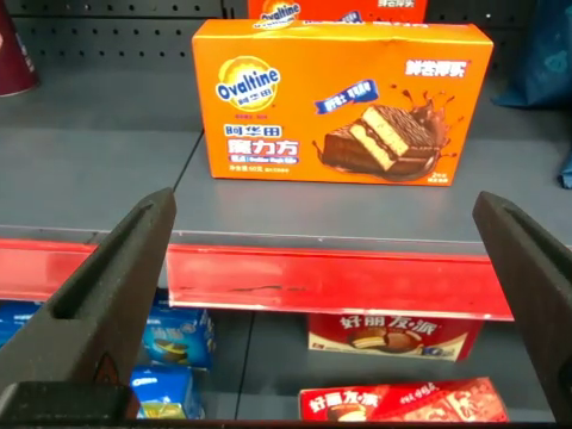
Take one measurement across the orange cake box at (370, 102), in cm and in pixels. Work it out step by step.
Physical size ≈ 21.0 cm
Opposite edges: (200, 97), (475, 106)
Apparent size = √((475 - 200)² + (106 - 97)²) = 275 px
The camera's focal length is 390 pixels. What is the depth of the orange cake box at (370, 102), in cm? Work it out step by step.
Distance = focal length · physical size / apparent size = 390 · 21.0 / 275 = 29.8 cm
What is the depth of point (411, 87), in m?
0.29
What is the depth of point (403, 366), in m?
0.68
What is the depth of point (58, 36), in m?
0.53
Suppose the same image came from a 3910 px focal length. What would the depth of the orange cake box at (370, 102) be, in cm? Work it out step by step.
Distance = focal length · physical size / apparent size = 3910 · 21.0 / 275 = 298.6 cm
